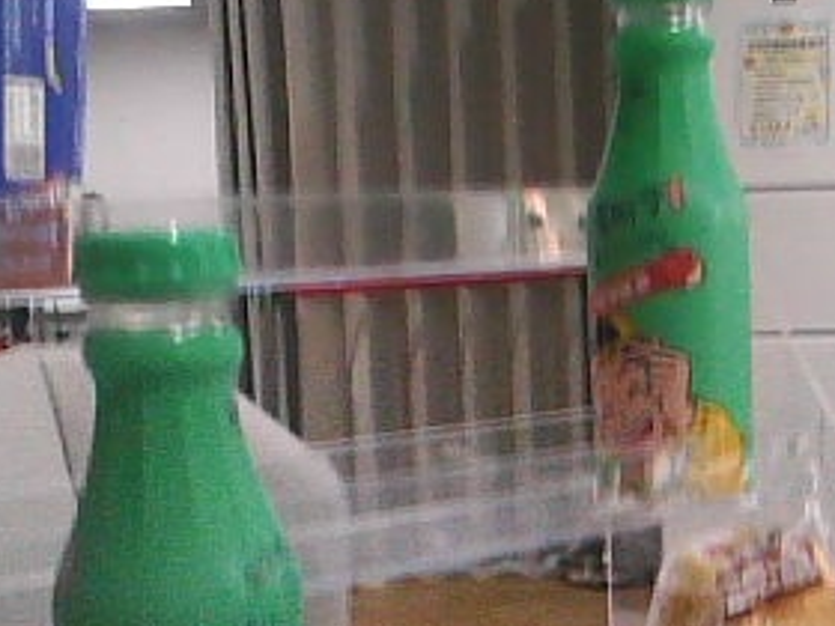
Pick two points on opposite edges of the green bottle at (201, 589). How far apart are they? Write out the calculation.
True size ≈ 6.2 cm
Edges: (55, 598), (300, 583)
Apparent size = √((300 - 55)² + (598 - 583)²) = 245 px
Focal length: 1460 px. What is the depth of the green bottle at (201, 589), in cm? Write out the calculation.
Distance from the camera = focal length × true size / apparent size = 1460 × 6.2 / 245 = 36.9 cm
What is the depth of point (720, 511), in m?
0.581
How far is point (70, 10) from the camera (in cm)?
47.9
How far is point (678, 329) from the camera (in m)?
0.558
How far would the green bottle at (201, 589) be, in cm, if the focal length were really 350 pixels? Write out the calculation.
Distance from the camera = focal length × true size / apparent size = 350 × 6.2 / 245 = 8.9 cm
